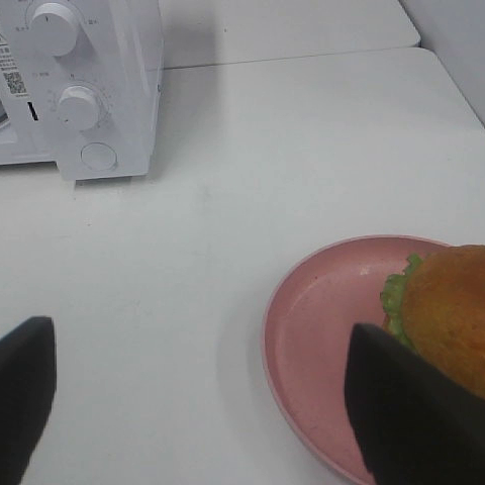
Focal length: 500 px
1. With 8.4cm more along my pointing direction, would I still be short of the burger? True or false?
True.
2. Compute the lateral displacement of the pink plate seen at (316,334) from the center of the fingertips. (Unit: cm) Number only. Positive means right.
9
3. I'm aiming for the burger: left or right from here?
right
4. What distance is the pink plate from the camera at? (Unit: cm) Number only.
39
